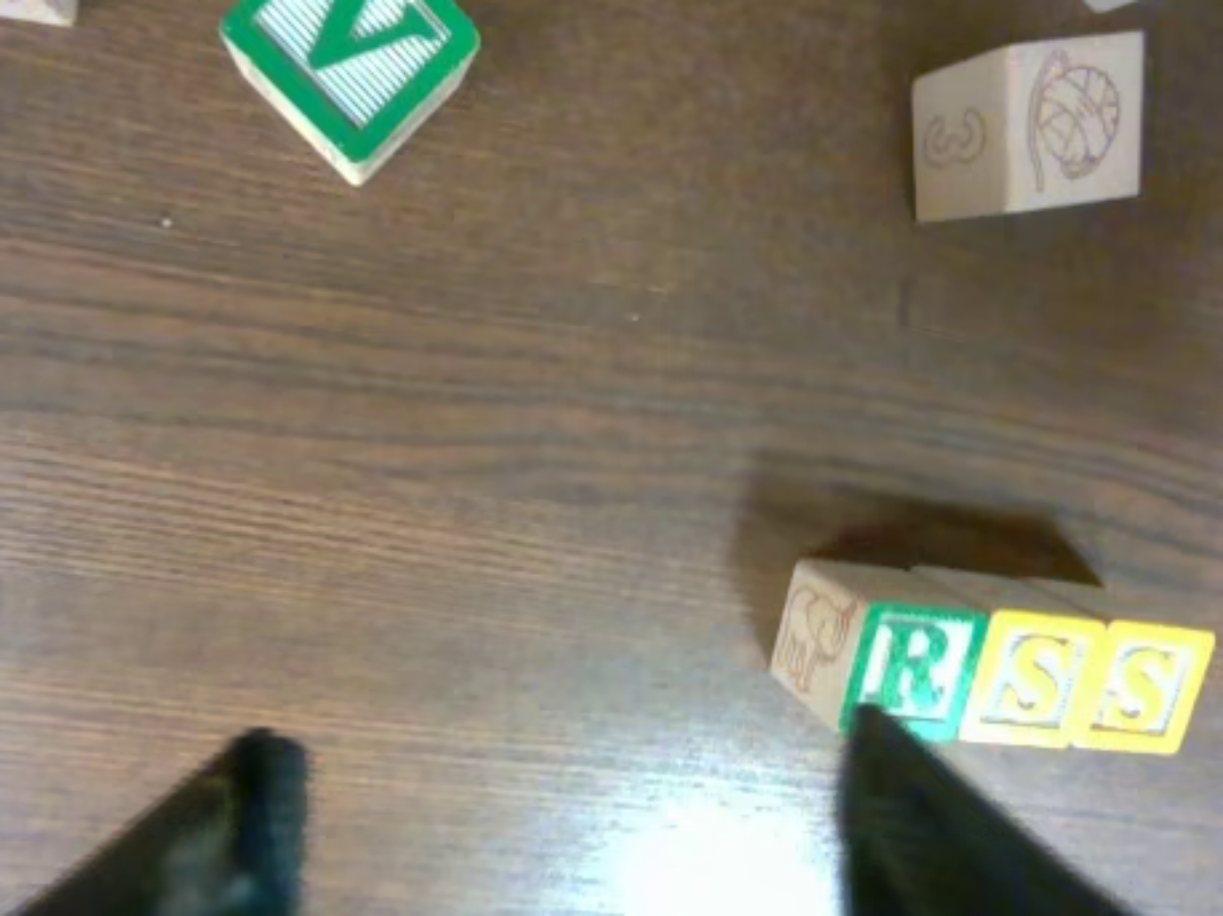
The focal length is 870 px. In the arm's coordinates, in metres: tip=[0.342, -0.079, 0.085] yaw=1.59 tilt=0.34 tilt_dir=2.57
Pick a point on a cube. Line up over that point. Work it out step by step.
Cube: at (879, 636)
Where the gripper would land: (451, 544)
Gap right in the picture ≈ 0.086 m
Gap up in the picture ≈ -0.015 m
Picture right, in the arm's axes = (cos(yaw), sin(yaw)) = (cos(1.59), sin(1.59)) = (-0.019, 1.000)
Picture up, in the arm's axes = (-sin(yaw), cos(yaw)) = (-1.000, -0.019)
Move = gap right × picture right + gap up × picture up = 0.086 × (-0.019, 1.000) + (-0.015) × (-1.000, -0.019) = (0.013, 0.086) m
Goal = tip + move = (0.342, -0.079) + (0.013, 0.086) = (0.355, 0.007) m
Length of the move = √(0.013² + 0.086²) = 0.087 m
Lined up before the move (within 0.02 m)? 0.087 ≥ 0.02, so no
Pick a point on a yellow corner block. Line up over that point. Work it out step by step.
Yellow corner block: at (1034, 693)
Where the gripper would land: (451, 544)
Gap right in the picture ≈ 0.124 m
Gap up in the picture ≈ -0.031 m
Picture right, in the arm's axes = (cos(yaw), sin(yaw)) = (cos(1.59), sin(1.59)) = (-0.019, 1.000)
Picture up, in the arm's axes = (-sin(yaw), cos(yaw)) = (-1.000, -0.019)
Move = gap right × picture right + gap up × picture up = 0.124 × (-0.019, 1.000) + (-0.031) × (-1.000, -0.019) = (0.029, 0.125) m
Goal = tip + move = (0.342, -0.079) + (0.029, 0.125) = (0.371, 0.046) m
Length of the move = √(0.029² + 0.125²) = 0.128 m
Lined up before the move (within 0.02 m)? 0.128 ≥ 0.02, so no
